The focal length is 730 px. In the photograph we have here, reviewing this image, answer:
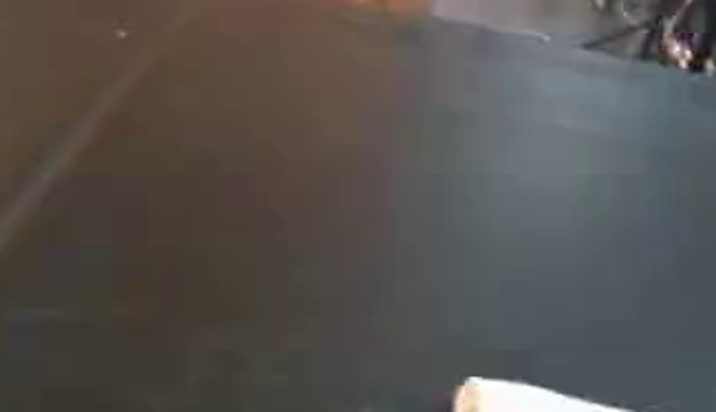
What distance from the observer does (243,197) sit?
0.308 meters

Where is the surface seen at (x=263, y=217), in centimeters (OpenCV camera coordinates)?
(-3.8, 0.5, 29.9)

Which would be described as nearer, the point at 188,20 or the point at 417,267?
the point at 417,267

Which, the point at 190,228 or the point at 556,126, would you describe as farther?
the point at 556,126

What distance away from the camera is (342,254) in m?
0.287

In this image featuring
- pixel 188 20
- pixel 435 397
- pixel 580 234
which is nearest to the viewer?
pixel 435 397

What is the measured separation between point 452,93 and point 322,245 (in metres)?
0.145

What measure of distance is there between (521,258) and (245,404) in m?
0.130

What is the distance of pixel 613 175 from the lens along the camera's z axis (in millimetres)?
351

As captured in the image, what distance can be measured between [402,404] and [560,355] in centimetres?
6.4

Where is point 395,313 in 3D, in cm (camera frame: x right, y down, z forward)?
(1.4, 4.0, 26.4)

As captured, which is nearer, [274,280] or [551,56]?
[274,280]

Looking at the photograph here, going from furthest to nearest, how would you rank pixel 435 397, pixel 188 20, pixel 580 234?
pixel 188 20
pixel 580 234
pixel 435 397

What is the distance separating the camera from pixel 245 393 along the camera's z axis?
0.758 ft

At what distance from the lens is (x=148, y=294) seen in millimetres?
261

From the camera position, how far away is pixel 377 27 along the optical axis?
0.445 meters

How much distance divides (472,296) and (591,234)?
0.243 ft

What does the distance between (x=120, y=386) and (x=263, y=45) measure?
23.3cm

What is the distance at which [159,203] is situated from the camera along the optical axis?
0.300 metres

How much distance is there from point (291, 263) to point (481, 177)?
4.21 inches

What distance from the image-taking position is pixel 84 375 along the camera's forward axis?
0.232 meters

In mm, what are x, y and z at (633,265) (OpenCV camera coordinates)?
(117, 25, 300)

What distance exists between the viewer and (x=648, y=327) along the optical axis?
271 mm
